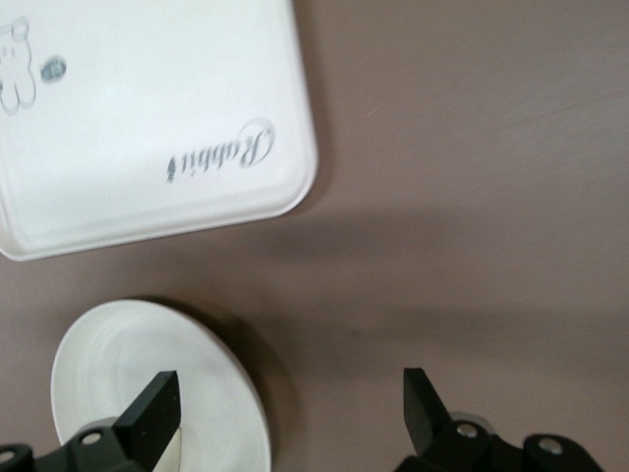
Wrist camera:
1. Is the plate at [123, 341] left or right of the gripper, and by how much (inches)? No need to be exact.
Left by 5 inches
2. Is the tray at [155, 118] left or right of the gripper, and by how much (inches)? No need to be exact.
Left by 4 inches
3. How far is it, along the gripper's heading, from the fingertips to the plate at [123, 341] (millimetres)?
124 millimetres
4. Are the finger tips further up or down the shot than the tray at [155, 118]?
Down
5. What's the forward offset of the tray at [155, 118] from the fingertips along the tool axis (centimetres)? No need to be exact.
10 centimetres
